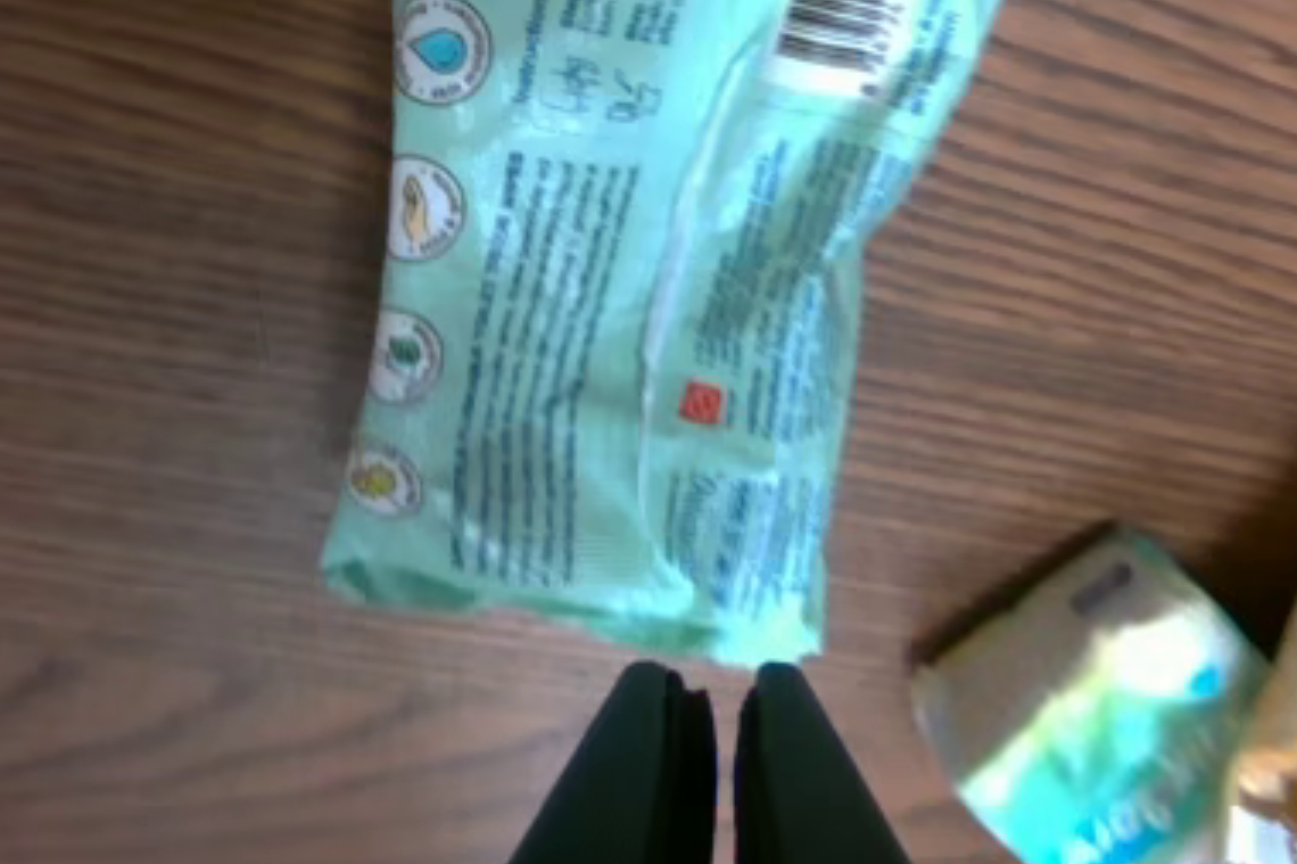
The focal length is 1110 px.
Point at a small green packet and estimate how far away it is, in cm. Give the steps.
Position in the image: (1083, 701)
Edges: (1000, 839), (1257, 653)
Size in the image = sqrt((1257 - 1000)^2 + (839 - 653)^2) = 317 px
Actual size ≈ 5.4 cm
Depth = focal length * actual size / size in the image = 1110 * 5.4 / 317 = 18.9 cm
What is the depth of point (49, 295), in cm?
16.3
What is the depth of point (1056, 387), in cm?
18.7
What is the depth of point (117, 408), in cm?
17.2
